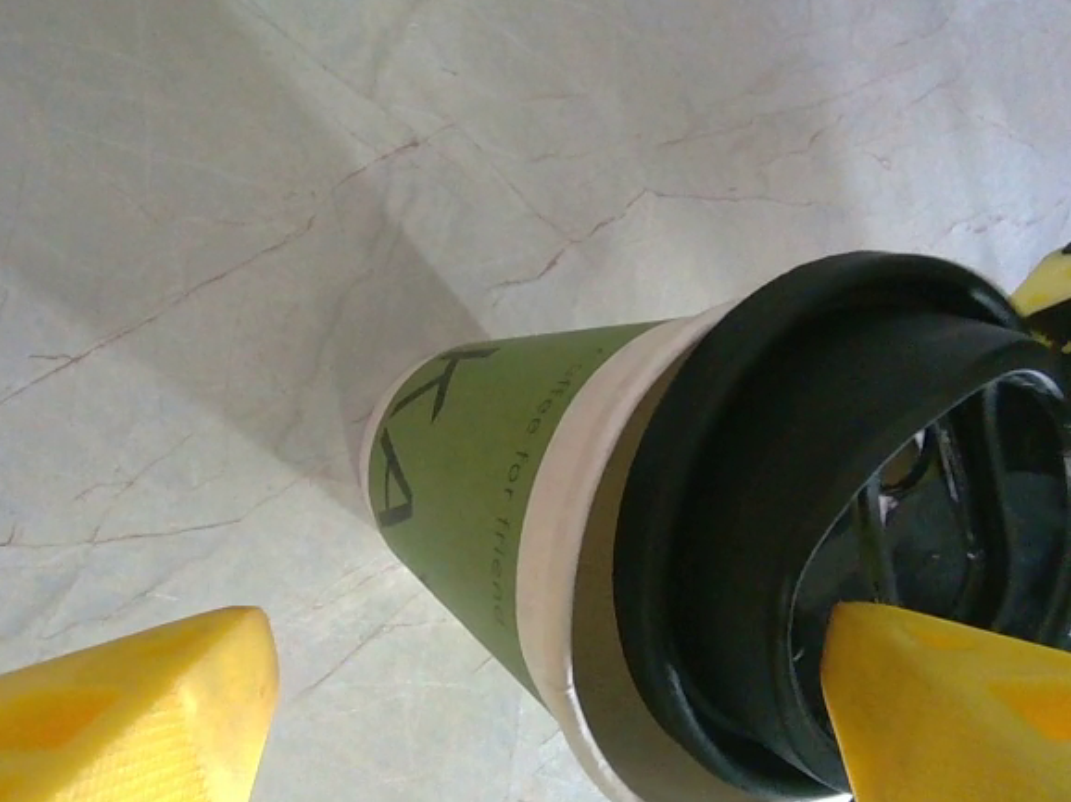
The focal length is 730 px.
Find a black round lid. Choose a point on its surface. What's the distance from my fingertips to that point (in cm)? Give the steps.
Where the fingertips would meet: at (547, 646), depth ≈ 9.3 cm
Black round lid: at (871, 438), depth ≈ 8.6 cm
Forward = object depth - fingertip depth = 8.6 - 9.3 = -0.7 cm
Right of the fingertips ≈ 3.8 cm
Down from the fingertips ≈ -2.7 cm
Straight-line distance = √(forward² + right² + down²) = √((-0.7)² + 3.8² + (-2.7)²) = 4.7 cm
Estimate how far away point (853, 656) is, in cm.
8.6
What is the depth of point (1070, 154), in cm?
42.8
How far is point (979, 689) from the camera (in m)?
0.068
